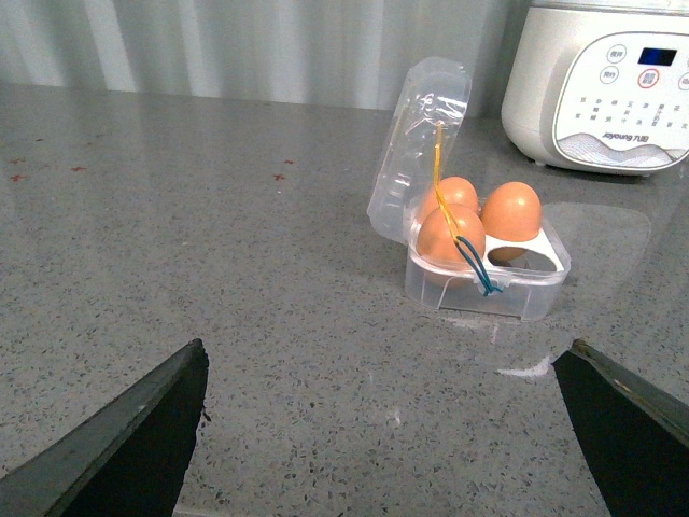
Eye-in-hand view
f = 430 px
Prompt: What is the true 3D distance from the surface at [436, 252] to the surface at [579, 329]?
1. 10.3 centimetres
2. 15.5 centimetres
3. 23.2 centimetres
4. 34.8 centimetres
Response: 1

Prompt: I'd like the distance from the camera to the surface at [475, 264].
1. 11.7 centimetres
2. 52.4 centimetres
3. 24.8 centimetres
4. 111.0 centimetres
Response: 3

Prompt: Kindly provide the distance between the surface at [537, 139] and the surface at [618, 425].
1. 47.9 centimetres
2. 32.4 centimetres
Response: 1

Prompt: the surface at [683, 152] further from lens than the surface at [168, 238]
1. No
2. Yes
Response: 2

Prompt: Need to know how much deeper the surface at [436, 252] is than the surface at [618, 425].
1. 4.7 centimetres
2. 18.2 centimetres
3. 35.6 centimetres
4. 9.3 centimetres
Response: 2

Prompt: Of the surface at [579, 329] and the surface at [537, 139], which is a longer way from the camera?
1. the surface at [537, 139]
2. the surface at [579, 329]
Response: 1

Prompt: how far is it the surface at [475, 264] to the surface at [168, 238]
1. 41.3 centimetres
2. 73.7 centimetres
3. 23.1 centimetres
Response: 3

